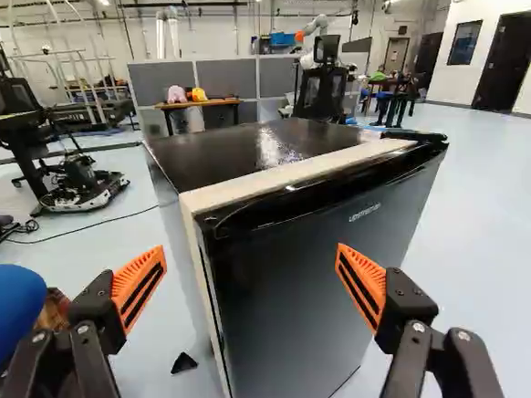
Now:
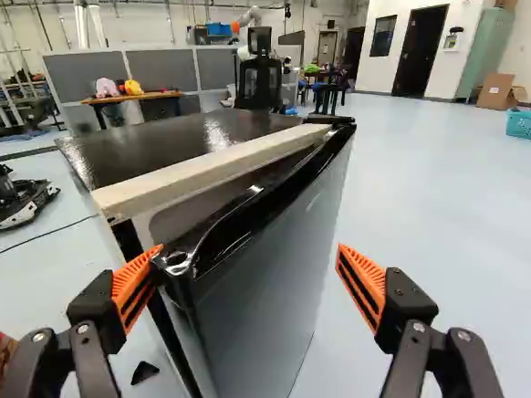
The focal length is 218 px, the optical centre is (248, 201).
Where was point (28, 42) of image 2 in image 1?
[115, 51]
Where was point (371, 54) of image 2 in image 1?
[449, 62]
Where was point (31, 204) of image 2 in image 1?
[106, 192]
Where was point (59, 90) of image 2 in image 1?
[138, 95]
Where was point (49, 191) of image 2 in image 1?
[121, 182]
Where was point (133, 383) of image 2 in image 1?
[173, 372]
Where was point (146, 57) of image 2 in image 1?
[213, 66]
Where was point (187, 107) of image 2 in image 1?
[245, 113]
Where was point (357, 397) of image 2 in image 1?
out of view
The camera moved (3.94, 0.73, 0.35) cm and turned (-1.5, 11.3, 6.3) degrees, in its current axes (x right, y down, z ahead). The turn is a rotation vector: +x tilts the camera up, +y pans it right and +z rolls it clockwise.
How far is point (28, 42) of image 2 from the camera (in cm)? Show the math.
In image 1: (115, 51)
Lens distortion: too large to triangulate
Depth by eye ≈ 412.8 cm
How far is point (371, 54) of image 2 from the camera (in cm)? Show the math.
In image 1: (449, 62)
Lens distortion: too large to triangulate
Depth by eye ≈ 626.3 cm
